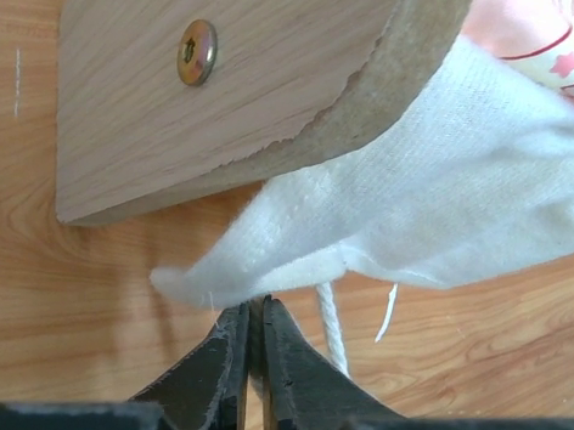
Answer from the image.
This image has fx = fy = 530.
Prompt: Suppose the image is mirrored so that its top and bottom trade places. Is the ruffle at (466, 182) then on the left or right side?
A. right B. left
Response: A

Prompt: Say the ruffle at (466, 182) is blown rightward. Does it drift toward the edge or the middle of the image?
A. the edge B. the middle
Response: A

